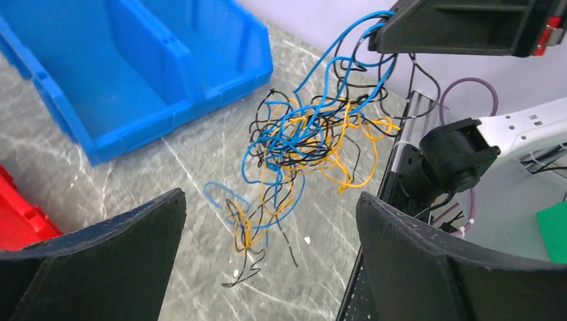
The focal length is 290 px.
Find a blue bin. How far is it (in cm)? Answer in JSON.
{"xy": [134, 65], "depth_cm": 46.3}
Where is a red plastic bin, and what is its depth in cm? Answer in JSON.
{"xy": [32, 222], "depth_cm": 24.7}
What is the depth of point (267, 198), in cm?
41.4
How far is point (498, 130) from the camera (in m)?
0.38
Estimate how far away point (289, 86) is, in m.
0.56
